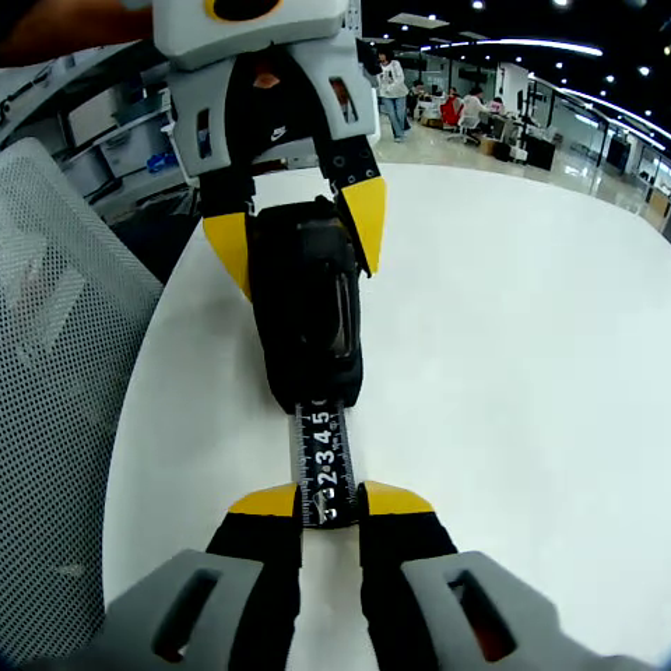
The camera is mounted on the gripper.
<question>Judging by the image, how wide do you think the tape measure at x=326, y=481 is?</question>
<answer>0.022 m</answer>
<question>Where along the depth axis is the tape measure at x=326, y=481, counting from the camera?</question>
<answer>0.115 m</answer>
